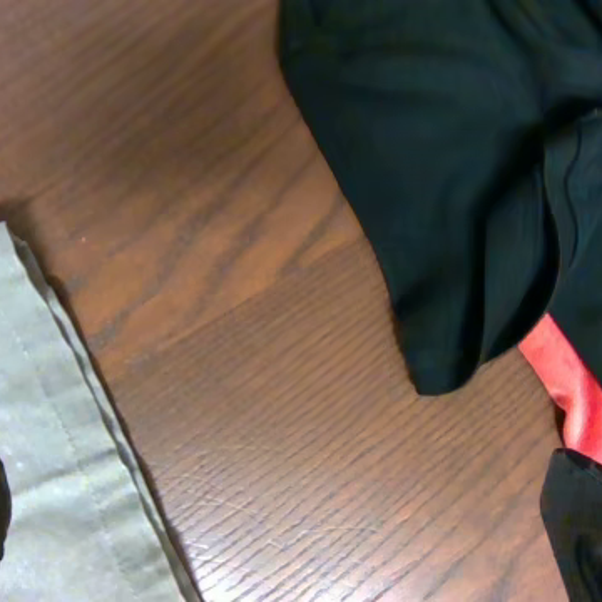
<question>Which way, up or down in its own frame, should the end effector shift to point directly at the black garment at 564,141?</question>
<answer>Up.</answer>
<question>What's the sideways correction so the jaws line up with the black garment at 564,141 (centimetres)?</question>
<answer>Right 12.7 cm.</answer>
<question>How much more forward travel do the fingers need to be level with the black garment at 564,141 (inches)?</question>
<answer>6.8 in.</answer>
